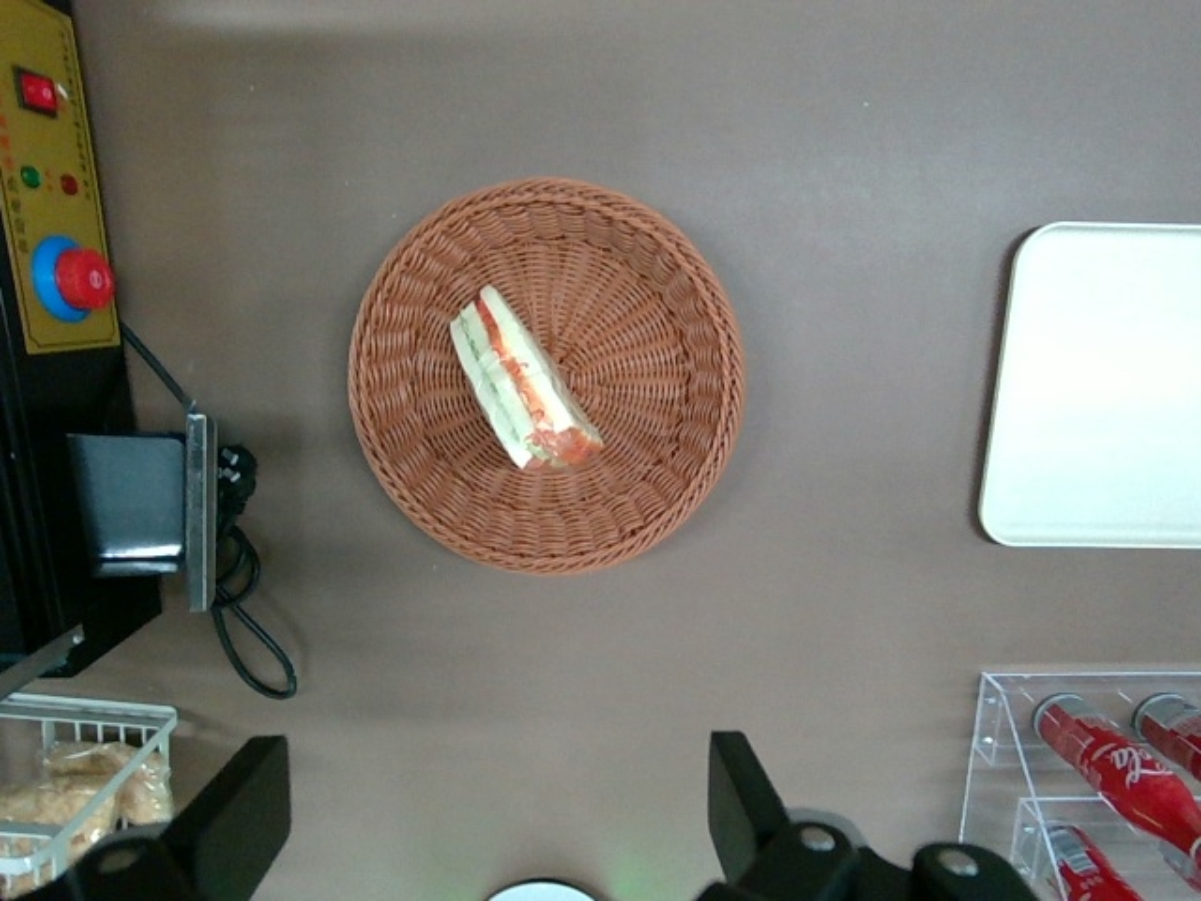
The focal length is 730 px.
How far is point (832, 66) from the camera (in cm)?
54.6
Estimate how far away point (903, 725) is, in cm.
66.6
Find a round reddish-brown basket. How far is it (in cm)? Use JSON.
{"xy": [413, 472], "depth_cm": 57.1}
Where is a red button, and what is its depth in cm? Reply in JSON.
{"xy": [87, 280], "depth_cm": 50.4}
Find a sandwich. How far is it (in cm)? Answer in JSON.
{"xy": [522, 381], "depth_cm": 49.4}
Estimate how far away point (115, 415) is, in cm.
56.9
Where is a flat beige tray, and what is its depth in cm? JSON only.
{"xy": [1109, 385], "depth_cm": 59.7}
